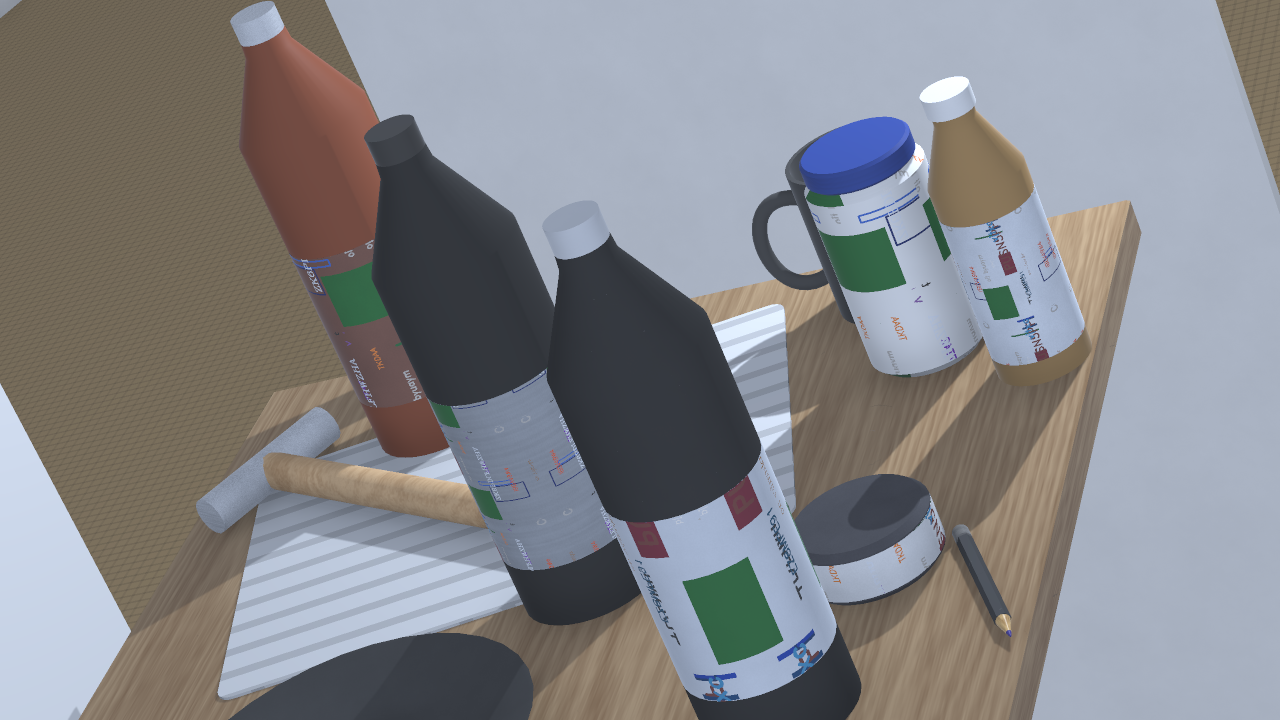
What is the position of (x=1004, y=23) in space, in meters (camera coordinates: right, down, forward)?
(0.269, -0.248, 2.575)

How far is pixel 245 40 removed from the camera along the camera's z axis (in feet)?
7.182

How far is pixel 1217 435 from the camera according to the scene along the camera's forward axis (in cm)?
271.9

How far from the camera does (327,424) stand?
7.685 feet

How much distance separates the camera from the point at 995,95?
8.557 ft

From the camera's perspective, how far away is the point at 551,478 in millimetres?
1981

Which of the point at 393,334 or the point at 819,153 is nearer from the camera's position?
the point at 819,153

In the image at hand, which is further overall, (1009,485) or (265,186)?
(265,186)

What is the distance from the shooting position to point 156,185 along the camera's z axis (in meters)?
5.438

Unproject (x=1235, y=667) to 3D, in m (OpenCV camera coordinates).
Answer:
(0.483, 0.250, 2.830)

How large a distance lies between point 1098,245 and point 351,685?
55.0 centimetres

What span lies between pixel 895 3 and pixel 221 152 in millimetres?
2992

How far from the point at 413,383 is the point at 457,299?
343 mm

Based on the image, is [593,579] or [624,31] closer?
[593,579]

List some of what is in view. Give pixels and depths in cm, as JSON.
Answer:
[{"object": "bottle", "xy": [491, 376], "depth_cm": 195.0}, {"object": "jar", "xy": [889, 247], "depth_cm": 208.4}]

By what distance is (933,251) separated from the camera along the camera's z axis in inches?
82.50

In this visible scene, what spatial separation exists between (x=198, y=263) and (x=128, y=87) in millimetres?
902

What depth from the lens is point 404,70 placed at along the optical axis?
2.716 metres
